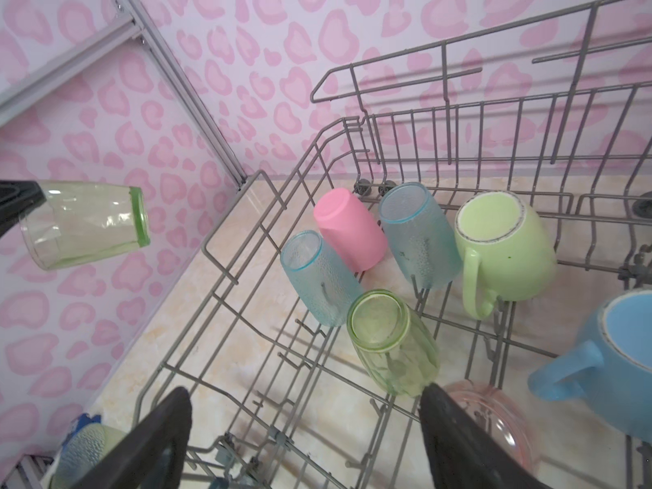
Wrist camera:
> If I wanted my jaws lined up with the salmon translucent cup, how far would I slide sideways (inches)?
right: 5.0 inches
> Say the depth of the salmon translucent cup. In inches, please.
7.3 inches
> For pointing straight at the salmon translucent cup, is the needed shift up or down in the camera frame?
down
